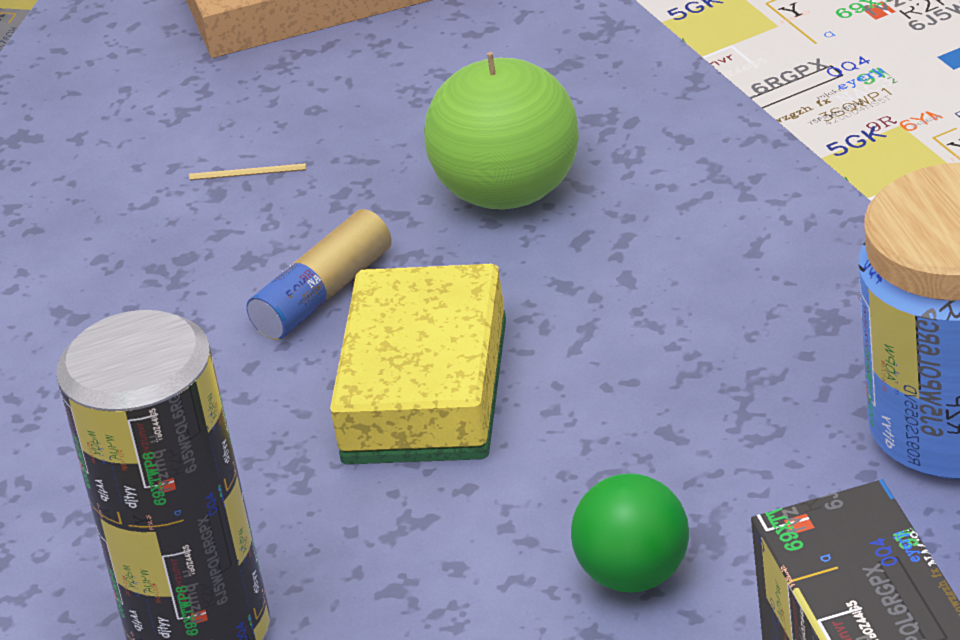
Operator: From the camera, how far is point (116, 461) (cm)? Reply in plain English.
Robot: Estimated at 104.9 centimetres.
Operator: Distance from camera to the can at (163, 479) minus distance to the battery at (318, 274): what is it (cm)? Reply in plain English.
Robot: About -21.8 centimetres.
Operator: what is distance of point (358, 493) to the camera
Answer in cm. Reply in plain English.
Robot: Its depth is about 118.6 centimetres.
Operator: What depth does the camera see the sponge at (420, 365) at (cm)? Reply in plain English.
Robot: The camera is 119.7 centimetres from the sponge at (420, 365).
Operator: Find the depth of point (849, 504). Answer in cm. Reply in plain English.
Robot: 101.0 centimetres.
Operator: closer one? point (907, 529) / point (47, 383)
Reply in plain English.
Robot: Point (907, 529) is closest.
